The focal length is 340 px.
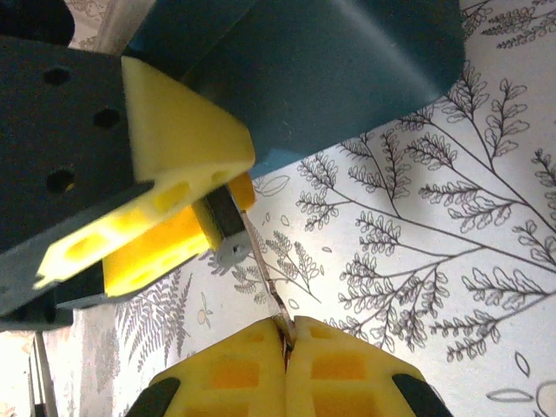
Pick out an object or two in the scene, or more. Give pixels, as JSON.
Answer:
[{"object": "key", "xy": [266, 279]}]

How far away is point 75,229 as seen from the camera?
74 mm

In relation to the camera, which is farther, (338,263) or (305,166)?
(305,166)

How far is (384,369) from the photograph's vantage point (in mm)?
64

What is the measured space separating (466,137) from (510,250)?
0.035 m

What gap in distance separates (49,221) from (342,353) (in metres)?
0.067

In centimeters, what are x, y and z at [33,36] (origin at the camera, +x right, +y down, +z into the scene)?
(-9.6, -6.7, 13.1)

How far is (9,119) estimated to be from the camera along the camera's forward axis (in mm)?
74

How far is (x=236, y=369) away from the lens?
0.072 m

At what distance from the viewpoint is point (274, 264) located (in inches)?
6.06

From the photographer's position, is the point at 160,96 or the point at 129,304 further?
the point at 129,304

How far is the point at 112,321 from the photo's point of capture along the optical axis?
308 millimetres

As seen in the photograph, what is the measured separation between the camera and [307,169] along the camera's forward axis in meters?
0.151

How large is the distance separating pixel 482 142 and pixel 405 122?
28 mm

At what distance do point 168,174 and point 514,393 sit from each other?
9.6 centimetres

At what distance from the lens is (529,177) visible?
0.086 metres

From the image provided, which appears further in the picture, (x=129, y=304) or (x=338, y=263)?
(x=129, y=304)

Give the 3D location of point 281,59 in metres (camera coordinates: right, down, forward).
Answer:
(0.000, -0.039, 0.088)
